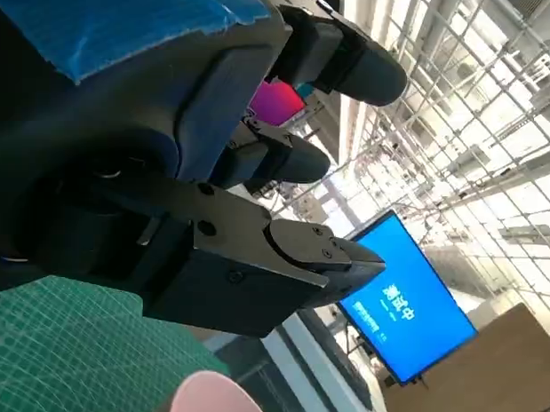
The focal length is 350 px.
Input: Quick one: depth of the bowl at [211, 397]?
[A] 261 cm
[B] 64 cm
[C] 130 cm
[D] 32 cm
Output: D
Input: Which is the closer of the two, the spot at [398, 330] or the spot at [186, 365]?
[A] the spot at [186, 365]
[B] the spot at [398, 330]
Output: A
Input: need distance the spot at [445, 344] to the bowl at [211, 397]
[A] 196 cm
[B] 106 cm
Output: B
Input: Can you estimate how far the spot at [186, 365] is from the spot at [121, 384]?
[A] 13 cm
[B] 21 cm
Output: A
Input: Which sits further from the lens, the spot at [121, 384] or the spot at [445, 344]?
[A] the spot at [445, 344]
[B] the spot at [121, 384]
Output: A
